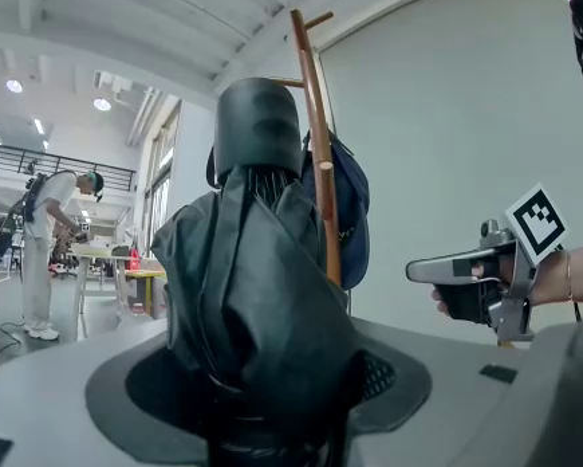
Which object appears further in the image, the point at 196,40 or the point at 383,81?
the point at 196,40

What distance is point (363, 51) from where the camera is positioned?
1.123 metres

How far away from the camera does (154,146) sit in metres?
4.837

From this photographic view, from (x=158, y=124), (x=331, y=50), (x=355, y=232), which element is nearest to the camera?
(x=355, y=232)

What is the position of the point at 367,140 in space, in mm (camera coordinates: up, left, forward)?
(544, -467, 1121)

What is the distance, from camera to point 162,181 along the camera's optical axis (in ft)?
13.369

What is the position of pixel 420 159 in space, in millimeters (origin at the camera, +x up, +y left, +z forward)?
(370, -675, 943)

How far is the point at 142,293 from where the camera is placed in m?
2.139

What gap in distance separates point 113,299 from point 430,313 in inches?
144.98

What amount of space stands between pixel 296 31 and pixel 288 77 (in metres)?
1.112

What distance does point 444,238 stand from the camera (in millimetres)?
864

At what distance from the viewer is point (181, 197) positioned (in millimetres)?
2267

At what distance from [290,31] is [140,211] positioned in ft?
17.712

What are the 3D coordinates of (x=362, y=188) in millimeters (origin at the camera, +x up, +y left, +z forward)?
(77, -125, 346)

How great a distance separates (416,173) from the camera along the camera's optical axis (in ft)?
3.139

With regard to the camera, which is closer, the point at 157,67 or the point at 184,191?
the point at 157,67

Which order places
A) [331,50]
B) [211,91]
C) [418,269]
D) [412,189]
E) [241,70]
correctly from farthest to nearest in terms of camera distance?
[211,91] > [241,70] > [331,50] > [412,189] > [418,269]

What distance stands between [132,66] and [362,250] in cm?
230.7

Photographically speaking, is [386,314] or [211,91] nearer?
[386,314]

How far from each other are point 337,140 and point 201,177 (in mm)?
1936

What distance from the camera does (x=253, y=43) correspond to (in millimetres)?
1388

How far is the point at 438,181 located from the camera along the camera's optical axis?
0.885 metres

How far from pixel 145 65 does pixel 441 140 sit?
241.6 cm
